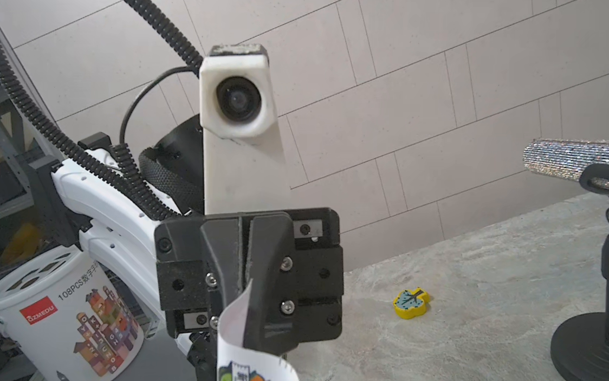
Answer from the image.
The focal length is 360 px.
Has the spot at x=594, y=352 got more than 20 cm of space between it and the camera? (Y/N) Y
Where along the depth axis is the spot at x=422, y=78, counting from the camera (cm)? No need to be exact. It's 67 cm away.
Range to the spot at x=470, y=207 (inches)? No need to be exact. 29 in from the camera.
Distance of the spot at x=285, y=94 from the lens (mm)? 680 mm, roughly.
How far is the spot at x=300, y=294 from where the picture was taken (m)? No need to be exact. The camera is 0.22 m from the spot at x=300, y=294.
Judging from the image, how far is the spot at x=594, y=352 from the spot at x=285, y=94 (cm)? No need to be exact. Roughly 56 cm in a straight line.
